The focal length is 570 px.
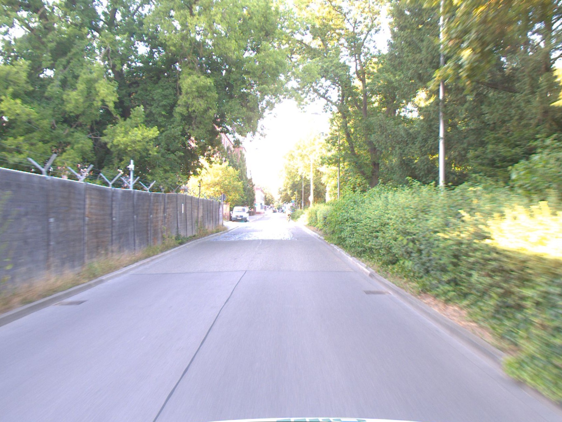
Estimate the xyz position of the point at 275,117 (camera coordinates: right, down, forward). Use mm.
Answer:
(-313, -4906, 31383)

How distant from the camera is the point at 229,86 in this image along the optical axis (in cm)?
2665

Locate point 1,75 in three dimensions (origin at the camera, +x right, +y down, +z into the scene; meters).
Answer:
(-9.80, -4.53, 20.07)

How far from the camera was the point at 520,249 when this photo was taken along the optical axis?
6244mm

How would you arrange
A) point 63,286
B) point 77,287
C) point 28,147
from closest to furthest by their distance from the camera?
point 63,286 < point 77,287 < point 28,147

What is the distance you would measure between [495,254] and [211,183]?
69.7 metres

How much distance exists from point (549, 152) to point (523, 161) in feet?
1.82

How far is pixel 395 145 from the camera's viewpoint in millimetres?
18395

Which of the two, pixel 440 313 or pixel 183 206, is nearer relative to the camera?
pixel 440 313

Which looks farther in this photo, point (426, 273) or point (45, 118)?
point (45, 118)

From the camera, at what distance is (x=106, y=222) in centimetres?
1558

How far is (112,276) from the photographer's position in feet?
46.4

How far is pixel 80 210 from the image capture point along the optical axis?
531 inches

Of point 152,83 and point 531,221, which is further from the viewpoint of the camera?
point 152,83

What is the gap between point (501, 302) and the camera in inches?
276

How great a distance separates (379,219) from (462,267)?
593 cm

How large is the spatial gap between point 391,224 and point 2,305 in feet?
26.3

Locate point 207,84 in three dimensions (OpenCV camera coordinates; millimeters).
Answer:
(-2983, -4927, 23197)

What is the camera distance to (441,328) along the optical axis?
7.54 m

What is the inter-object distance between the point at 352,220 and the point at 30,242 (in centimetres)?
1067

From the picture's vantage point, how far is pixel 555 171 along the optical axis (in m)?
11.7

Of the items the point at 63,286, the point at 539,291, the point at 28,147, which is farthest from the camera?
the point at 28,147

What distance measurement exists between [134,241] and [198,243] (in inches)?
381
